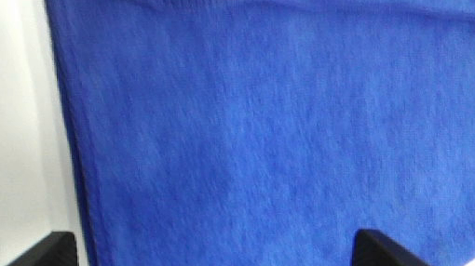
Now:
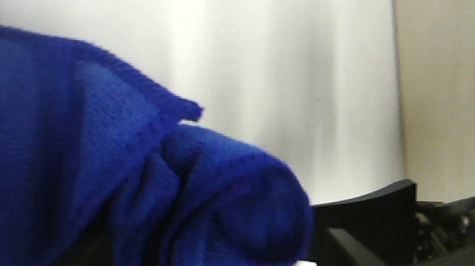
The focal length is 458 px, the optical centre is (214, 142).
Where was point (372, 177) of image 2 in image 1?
out of view
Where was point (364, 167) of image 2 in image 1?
out of view
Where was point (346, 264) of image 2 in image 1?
on the gripper
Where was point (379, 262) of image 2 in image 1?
on the gripper
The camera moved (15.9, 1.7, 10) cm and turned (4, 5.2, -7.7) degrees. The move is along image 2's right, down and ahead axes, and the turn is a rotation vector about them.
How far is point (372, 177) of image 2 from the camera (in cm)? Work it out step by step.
Match in image 1: out of view, so can't triangulate
Depth ≈ 37.7 cm
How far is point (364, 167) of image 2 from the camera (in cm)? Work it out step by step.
Match in image 1: out of view, so can't triangulate
Depth ≈ 36.8 cm
